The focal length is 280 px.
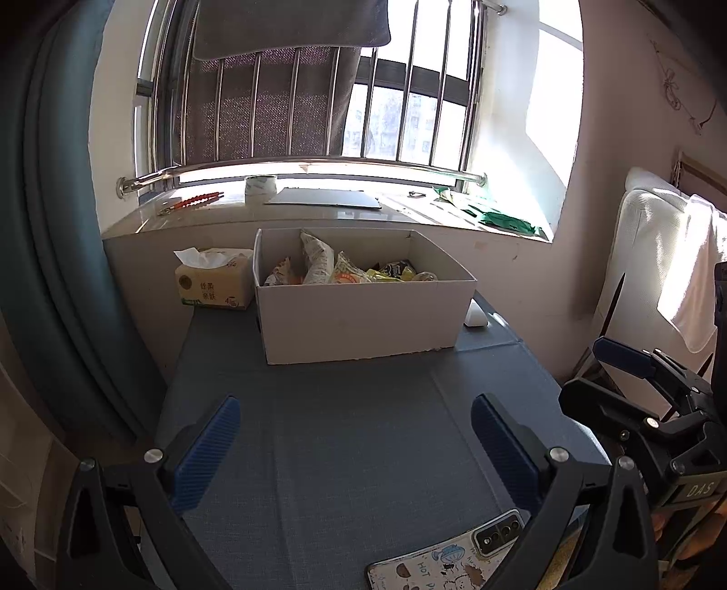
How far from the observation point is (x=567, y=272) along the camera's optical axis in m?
0.731

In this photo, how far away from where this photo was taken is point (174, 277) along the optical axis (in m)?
0.512

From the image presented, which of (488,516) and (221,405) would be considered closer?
(221,405)

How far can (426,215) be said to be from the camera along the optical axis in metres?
0.632

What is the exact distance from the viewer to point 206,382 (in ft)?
1.037

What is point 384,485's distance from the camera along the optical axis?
0.782 feet

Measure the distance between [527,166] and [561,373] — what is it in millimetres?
1006

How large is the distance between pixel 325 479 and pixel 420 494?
0.096 meters

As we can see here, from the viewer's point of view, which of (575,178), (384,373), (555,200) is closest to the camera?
(384,373)

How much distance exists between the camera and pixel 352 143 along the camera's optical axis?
2.744 feet

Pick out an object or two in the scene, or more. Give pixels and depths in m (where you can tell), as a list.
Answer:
- tissue pack (214, 284): 0.415 m
- tape roll (260, 187): 0.690 m
- patterned case (445, 558)
- white cardboard box (359, 318): 0.340 m

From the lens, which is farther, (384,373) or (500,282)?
(500,282)

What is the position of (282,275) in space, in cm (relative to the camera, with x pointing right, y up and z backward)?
(-12.2, 6.4, -44.0)

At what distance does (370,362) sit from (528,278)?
0.613m

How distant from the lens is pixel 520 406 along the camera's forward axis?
12.89 inches

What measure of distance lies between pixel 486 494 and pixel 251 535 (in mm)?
237

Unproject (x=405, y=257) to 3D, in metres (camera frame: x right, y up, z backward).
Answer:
(0.091, 0.111, -0.534)

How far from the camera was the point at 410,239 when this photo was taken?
516mm
